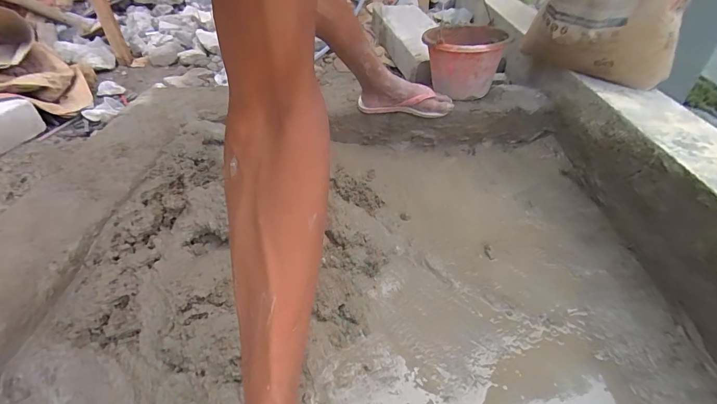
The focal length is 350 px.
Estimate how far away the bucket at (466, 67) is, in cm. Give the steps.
Edge pixels: (421, 40), (511, 40)
Physical span ~ 25.2 cm
Span in pixels = 511 - 421 = 90 px
Depth = focal length * physical span / span in pixels = 350 * 25.2 / 90 = 98.0 cm
